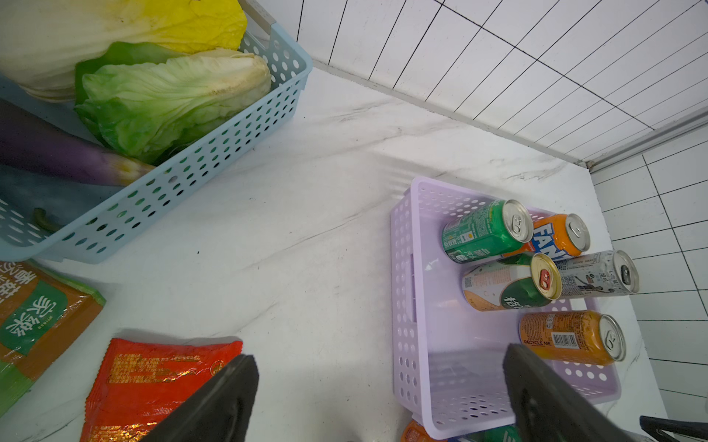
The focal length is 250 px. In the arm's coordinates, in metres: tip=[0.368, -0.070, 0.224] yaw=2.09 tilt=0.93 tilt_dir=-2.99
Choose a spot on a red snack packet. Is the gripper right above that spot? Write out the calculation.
Red snack packet: pixel (148, 378)
Going straight down, the gripper lands at: (284, 338)
Offset right in the image ≈ -0.108 m
Offset up in the image ≈ -0.025 m
Image right, in the arm's axes = (cos(yaw), sin(yaw)) = (cos(2.09), sin(2.09)) = (-0.496, 0.868)
Image up, in the arm's axes = (-sin(yaw), cos(yaw)) = (-0.868, -0.496)
Move = offset right × image right + offset up × image up = -0.108 × (-0.496, 0.868) + (-0.025) × (-0.868, -0.496) = (0.075, -0.081) m
Target = tip + move = (0.368, -0.070) + (0.075, -0.081) = (0.443, -0.151) m
Length of the move = √(0.075² + (-0.081)²) = 0.110 m
Lined up (within 0.02 m)? 0.110 ≥ 0.02, so no
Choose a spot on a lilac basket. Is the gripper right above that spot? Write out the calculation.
Lilac basket: pixel (451, 341)
Going straight down, the gripper lands at: (284, 338)
Offset right in the image ≈ 0.228 m
Offset up in the image ≈ -0.010 m
Image right, in the arm's axes = (cos(yaw), sin(yaw)) = (cos(2.09), sin(2.09)) = (-0.496, 0.868)
Image up, in the arm's axes = (-sin(yaw), cos(yaw)) = (-0.868, -0.496)
Move = offset right × image right + offset up × image up = 0.228 × (-0.496, 0.868) + (-0.010) × (-0.868, -0.496) = (-0.104, 0.203) m
Target = tip + move = (0.368, -0.070) + (-0.104, 0.203) = (0.264, 0.133) m
Length of the move = √((-0.104)² + 0.203²) = 0.228 m
Lined up (within 0.02 m)? 0.228 ≥ 0.02, so no
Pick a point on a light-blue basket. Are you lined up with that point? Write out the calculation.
Light-blue basket: pixel (107, 215)
Going straight down, the gripper lands at: (284, 338)
Offset right in the image ≈ -0.147 m
Offset up in the image ≈ 0.085 m
Image right, in the arm's axes = (cos(yaw), sin(yaw)) = (cos(2.09), sin(2.09)) = (-0.496, 0.868)
Image up, in the arm's axes = (-sin(yaw), cos(yaw)) = (-0.868, -0.496)
Move = offset right × image right + offset up × image up = -0.147 × (-0.496, 0.868) + 0.085 × (-0.868, -0.496) = (-0.001, -0.170) m
Target = tip + move = (0.368, -0.070) + (-0.001, -0.170) = (0.367, -0.240) m
Length of the move = √((-0.001)² + (-0.170)²) = 0.170 m
Lined up (within 0.02 m)? 0.170 ≥ 0.02, so no
